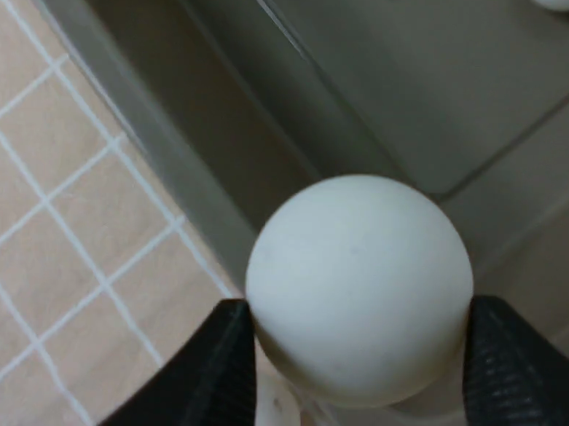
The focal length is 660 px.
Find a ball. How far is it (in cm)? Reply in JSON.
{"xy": [360, 270], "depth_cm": 10.0}
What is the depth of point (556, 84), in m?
0.270
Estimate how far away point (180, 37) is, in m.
0.268
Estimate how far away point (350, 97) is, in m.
0.280
